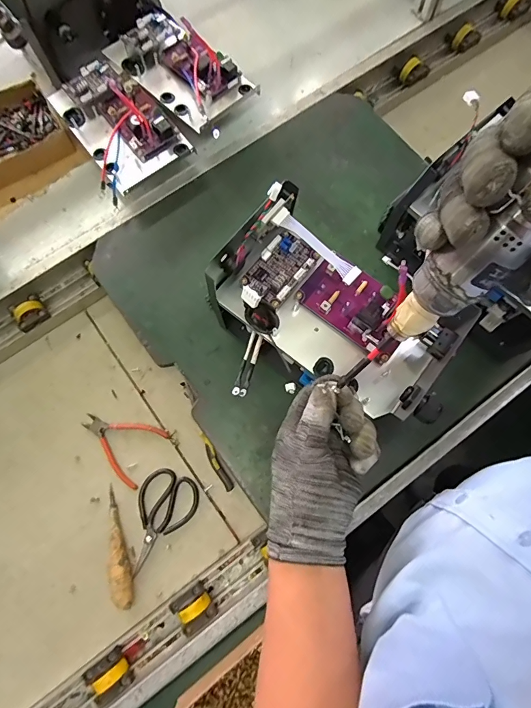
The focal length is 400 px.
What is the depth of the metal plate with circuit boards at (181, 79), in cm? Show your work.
Edge pixels: (136, 22), (233, 106)
Real size parallel to the image plane ≈ 22.8 cm
Apparent size = √((233 - 136)² + (106 - 22)²) = 128 px
Depth = focal length · real size / apparent size = 400 · 22.8 / 128 = 71.2 cm
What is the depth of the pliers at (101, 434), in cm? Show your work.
Edge pixels: (87, 413), (135, 490)
Real size parallel to the image plane ≈ 15.3 cm
Apparent size = √((135 - 87)² + (490 - 413)²) = 91 px
Depth = focal length · real size / apparent size = 400 · 15.3 / 91 = 67.3 cm
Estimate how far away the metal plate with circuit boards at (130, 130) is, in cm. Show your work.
Edge pixels: (82, 67), (152, 175)
Real size parallel to the image plane ≈ 22.7 cm
Apparent size = √((152 - 82)² + (175 - 67)²) = 129 px
Depth = focal length · real size / apparent size = 400 · 22.7 / 129 = 70.4 cm
